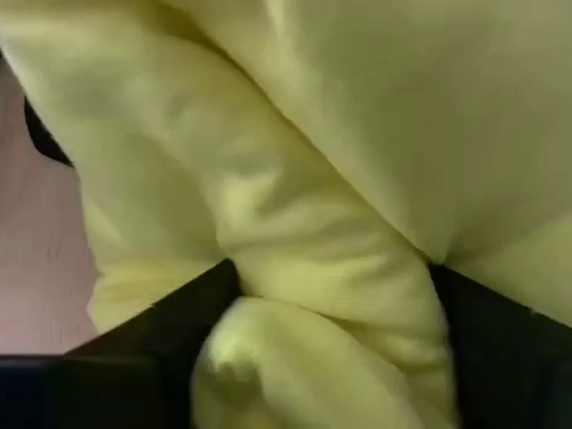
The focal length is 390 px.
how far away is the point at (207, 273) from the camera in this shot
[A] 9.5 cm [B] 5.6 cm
[A]
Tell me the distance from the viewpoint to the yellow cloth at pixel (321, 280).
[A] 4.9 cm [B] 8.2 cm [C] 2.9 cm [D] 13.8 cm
[B]
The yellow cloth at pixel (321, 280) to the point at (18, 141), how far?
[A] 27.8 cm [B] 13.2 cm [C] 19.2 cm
[B]
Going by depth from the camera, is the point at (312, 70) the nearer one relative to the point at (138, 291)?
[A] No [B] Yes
[B]
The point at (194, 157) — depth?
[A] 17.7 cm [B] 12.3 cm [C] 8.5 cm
[C]
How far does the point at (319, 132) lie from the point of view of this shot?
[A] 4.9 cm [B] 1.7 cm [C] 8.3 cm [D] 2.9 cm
[C]
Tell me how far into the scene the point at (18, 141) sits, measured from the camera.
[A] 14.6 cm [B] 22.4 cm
[A]
